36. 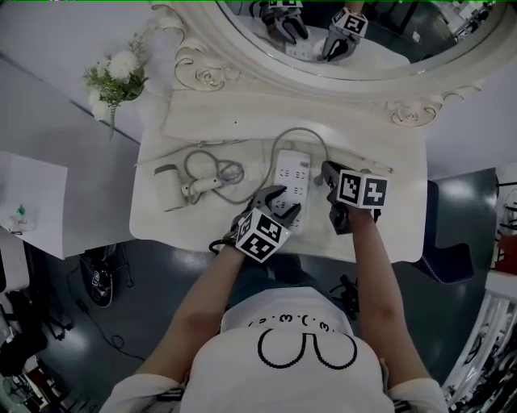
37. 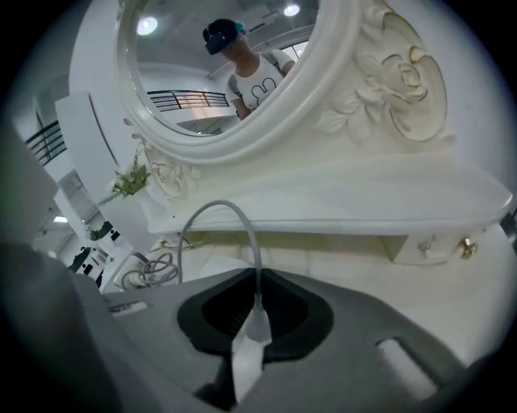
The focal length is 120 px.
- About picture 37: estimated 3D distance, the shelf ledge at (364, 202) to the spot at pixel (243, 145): 17 cm
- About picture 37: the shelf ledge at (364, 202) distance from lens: 9 cm
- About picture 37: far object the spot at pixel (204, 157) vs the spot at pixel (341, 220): the spot at pixel (204, 157)
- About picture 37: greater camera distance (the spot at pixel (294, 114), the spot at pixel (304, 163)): the spot at pixel (304, 163)
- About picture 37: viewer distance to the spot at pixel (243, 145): 18 cm
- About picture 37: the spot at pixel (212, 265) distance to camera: 17 cm
